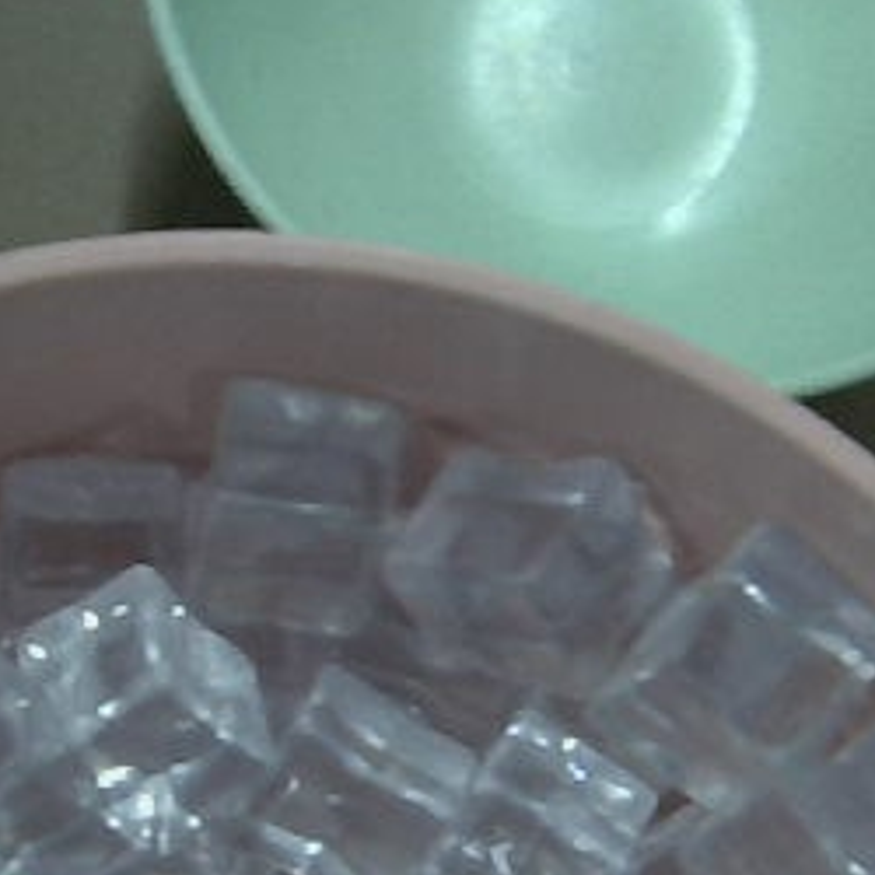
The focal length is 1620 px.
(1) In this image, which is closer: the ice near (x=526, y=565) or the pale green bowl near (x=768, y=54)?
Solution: The ice, by the look of it.
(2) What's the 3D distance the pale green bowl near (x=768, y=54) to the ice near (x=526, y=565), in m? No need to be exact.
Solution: I'd say 0.12 m.
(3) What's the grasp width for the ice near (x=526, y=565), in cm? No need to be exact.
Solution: Around 3 cm across.
